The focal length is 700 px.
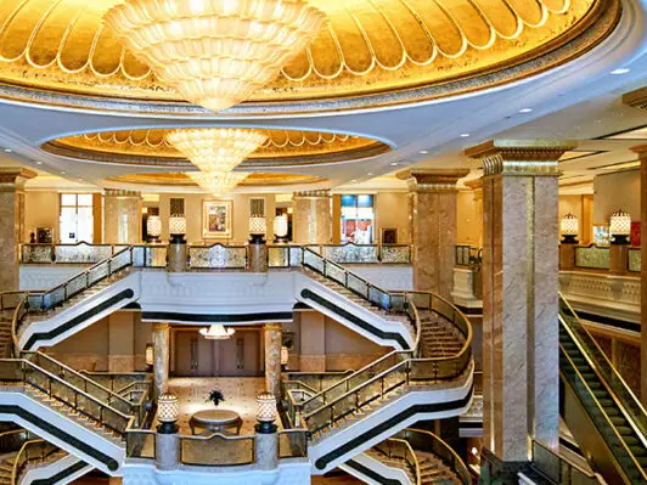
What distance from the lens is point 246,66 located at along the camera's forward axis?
5.82m

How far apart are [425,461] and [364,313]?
14.1 feet

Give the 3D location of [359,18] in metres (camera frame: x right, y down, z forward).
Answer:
(0.43, -2.89, 9.18)

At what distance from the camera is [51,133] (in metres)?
10.9

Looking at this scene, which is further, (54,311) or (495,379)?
(54,311)

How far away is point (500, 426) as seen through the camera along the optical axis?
12.5 m

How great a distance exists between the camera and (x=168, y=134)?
11.4 metres

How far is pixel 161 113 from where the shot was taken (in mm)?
9738

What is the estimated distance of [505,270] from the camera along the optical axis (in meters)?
12.3

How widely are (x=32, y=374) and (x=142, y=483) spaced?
10.5ft

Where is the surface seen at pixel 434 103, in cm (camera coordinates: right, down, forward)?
(140, -181, 945)

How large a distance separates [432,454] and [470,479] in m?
3.44

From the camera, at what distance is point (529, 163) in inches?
488

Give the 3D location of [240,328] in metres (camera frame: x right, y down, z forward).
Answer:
(-2.91, 2.98, 23.87)

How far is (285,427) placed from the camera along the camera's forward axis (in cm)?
1448

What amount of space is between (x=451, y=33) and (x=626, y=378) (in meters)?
11.1

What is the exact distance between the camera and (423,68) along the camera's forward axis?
9.65 metres

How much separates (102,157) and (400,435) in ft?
34.5

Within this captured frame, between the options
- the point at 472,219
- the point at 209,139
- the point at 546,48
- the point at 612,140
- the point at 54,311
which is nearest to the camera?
the point at 546,48

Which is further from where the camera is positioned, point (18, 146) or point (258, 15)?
point (18, 146)

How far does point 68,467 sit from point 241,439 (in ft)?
19.0

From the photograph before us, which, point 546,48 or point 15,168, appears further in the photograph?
point 15,168

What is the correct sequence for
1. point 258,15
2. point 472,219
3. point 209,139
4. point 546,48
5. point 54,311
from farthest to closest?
point 472,219
point 54,311
point 209,139
point 546,48
point 258,15
